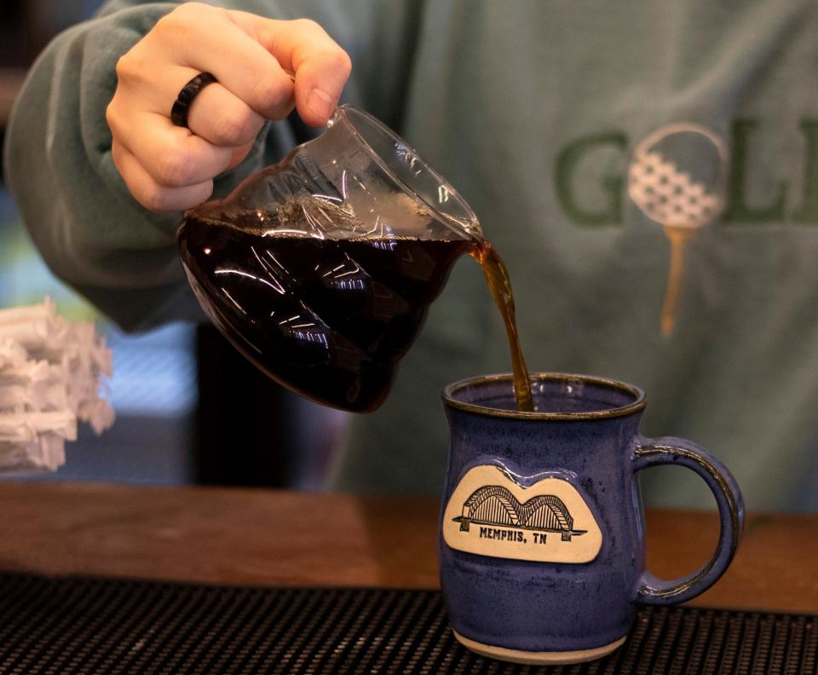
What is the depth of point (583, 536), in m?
0.60
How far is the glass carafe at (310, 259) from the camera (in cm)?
60.3
